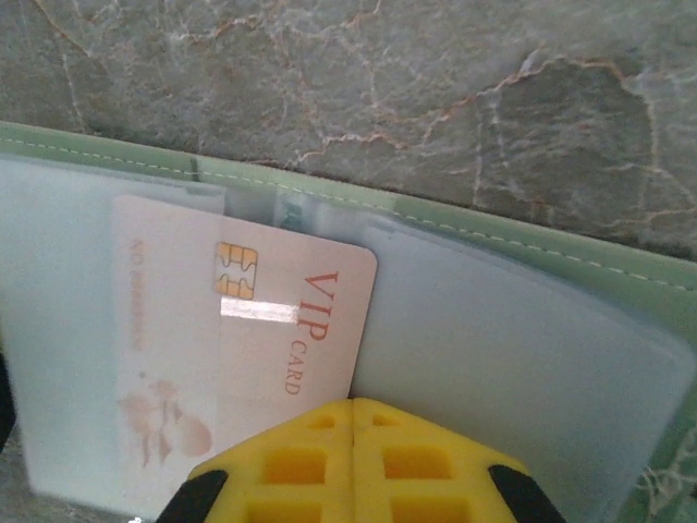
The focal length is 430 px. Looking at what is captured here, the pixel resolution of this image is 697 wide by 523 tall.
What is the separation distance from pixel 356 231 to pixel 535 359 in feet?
0.131

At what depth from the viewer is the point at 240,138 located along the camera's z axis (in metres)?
0.090

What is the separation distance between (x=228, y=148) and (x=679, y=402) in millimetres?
96

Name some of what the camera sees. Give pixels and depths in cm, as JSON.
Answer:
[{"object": "credit card", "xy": [251, 327], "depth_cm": 9.2}, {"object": "card holder", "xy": [523, 245], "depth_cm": 7.3}]

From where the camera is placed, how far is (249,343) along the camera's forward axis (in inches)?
3.66

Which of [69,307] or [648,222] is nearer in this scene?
[648,222]

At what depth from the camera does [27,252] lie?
0.326 feet

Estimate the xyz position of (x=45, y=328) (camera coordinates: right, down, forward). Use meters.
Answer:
(-0.077, 0.018, 0.105)

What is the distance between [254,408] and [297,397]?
0.038ft

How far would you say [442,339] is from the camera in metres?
0.081

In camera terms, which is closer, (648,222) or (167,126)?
(648,222)

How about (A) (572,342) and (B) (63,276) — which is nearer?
(A) (572,342)

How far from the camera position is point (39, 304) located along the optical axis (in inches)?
4.06

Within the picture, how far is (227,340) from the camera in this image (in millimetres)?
94

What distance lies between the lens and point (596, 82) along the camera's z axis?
0.063 meters

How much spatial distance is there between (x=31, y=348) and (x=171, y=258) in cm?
5.1

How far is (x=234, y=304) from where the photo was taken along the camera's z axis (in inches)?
3.59

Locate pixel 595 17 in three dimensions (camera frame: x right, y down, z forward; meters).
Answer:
(0.035, -0.035, 0.061)
